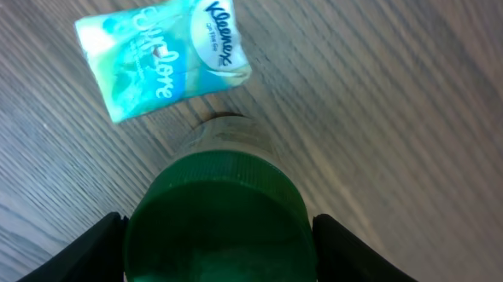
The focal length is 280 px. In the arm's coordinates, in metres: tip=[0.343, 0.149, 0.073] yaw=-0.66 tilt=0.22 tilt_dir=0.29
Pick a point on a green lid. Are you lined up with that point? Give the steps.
Green lid: at (219, 229)
Where the gripper would land: (226, 228)
Error right in the image ≈ -0.005 m
Error up in the image ≈ 0.009 m
Image right, in the arm's axes = (cos(yaw), sin(yaw)) = (cos(-0.66), sin(-0.66)) = (0.790, -0.613)
Image up, in the arm's axes = (-sin(yaw), cos(yaw)) = (0.613, 0.790)
Move = error right * image right + error up * image up = -0.005 * (0.790, -0.613) + 0.009 * (0.613, 0.790) = (0.002, 0.010) m
New position = tip + move = (0.343, 0.149) + (0.002, 0.010) = (0.345, 0.159) m
Distance to move = sqrt(0.002^2 + 0.010^2) = 0.010 m
Lined up (within 0.02 m)? 0.010 < 0.02, so yes
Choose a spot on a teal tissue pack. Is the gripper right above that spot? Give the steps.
Teal tissue pack: at (164, 53)
Where the gripper would land: (226, 228)
Error right in the image ≈ -0.024 m
Error up in the image ≈ 0.059 m
Image right, in the arm's axes = (cos(yaw), sin(yaw)) = (cos(-0.66), sin(-0.66)) = (0.790, -0.613)
Image up, in the arm's axes = (-sin(yaw), cos(yaw)) = (0.613, 0.790)
Move = error right * image right + error up * image up = -0.024 * (0.790, -0.613) + 0.059 * (0.613, 0.790) = (0.017, 0.061) m
New position = tip + move = (0.343, 0.149) + (0.017, 0.061) = (0.360, 0.210) m
Distance to move = sqrt(0.017^2 + 0.061^2) = 0.063 m
Lined up (within 0.02 m)? 0.063 >= 0.02, so no
